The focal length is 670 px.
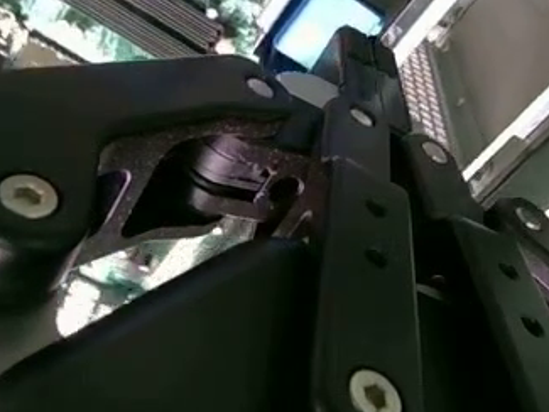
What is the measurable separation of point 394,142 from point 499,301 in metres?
0.051

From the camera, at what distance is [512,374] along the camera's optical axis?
7.8 centimetres

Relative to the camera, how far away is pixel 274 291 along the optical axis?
0.276 feet

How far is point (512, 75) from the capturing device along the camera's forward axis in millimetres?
261

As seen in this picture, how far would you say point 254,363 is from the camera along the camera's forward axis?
7.4 cm

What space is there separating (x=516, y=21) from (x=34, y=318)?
0.266 meters

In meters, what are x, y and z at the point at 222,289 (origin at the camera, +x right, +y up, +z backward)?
(-0.006, -0.010, -0.080)

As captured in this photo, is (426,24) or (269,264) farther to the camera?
(426,24)

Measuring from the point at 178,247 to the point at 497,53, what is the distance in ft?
0.786

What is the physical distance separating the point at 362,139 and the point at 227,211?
2.6cm

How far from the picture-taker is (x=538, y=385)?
0.077 m

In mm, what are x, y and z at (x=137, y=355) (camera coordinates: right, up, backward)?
(-13, -14, -69)

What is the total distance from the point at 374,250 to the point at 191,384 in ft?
0.097

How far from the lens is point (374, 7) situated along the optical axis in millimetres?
192

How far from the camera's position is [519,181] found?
20.2cm

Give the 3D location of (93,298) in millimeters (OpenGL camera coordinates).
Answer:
(-121, -61, -472)

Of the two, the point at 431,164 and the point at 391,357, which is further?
the point at 431,164

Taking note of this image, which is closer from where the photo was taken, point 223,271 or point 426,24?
point 223,271

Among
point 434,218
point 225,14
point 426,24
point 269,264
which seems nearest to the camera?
point 269,264

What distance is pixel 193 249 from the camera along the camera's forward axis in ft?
1.430

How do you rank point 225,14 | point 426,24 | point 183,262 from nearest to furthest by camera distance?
point 426,24, point 225,14, point 183,262

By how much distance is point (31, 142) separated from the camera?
0.081m

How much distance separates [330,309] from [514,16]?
0.256 m
